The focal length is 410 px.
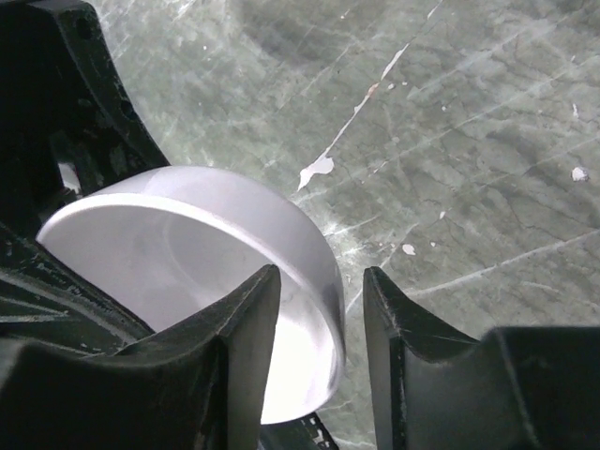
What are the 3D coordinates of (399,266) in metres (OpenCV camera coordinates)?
(0.060, 0.025, 0.239)

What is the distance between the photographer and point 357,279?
0.845 feet

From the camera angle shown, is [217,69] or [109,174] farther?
[217,69]

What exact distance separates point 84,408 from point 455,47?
22.8cm

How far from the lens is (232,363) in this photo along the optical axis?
87mm

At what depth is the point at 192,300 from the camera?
19.2 centimetres

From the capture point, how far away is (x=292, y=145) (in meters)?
0.285

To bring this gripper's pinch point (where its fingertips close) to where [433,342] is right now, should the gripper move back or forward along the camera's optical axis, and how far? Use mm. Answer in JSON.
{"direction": "back", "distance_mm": 76}

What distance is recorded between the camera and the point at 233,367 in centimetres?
8.7

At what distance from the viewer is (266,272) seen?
136 millimetres

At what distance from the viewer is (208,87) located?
0.335m

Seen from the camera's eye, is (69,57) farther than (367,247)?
No

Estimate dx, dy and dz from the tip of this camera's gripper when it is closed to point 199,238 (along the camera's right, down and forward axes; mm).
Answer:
(-50, -12, 28)

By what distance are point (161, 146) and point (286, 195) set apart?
0.153m

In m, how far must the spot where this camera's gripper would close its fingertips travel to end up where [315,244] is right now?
0.012

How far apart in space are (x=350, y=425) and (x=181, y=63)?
0.314m

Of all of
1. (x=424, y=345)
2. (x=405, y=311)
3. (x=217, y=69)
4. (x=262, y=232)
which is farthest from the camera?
(x=217, y=69)

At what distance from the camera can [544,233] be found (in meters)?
0.189

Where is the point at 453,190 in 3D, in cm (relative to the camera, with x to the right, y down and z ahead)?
(8.4, -1.9, 21.6)

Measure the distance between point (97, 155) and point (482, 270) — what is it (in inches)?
7.58

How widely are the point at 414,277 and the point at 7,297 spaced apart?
0.611 ft

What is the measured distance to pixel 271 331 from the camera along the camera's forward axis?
13.3cm

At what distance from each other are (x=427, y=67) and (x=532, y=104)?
6.1 cm

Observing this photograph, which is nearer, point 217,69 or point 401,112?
point 401,112

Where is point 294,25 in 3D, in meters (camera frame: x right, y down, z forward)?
(-0.003, -0.136, 0.278)

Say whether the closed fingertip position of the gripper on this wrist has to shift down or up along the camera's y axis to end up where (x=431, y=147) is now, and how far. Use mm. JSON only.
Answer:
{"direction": "up", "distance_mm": 61}

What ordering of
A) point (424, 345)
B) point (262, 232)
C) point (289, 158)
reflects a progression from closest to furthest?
point (424, 345) < point (262, 232) < point (289, 158)
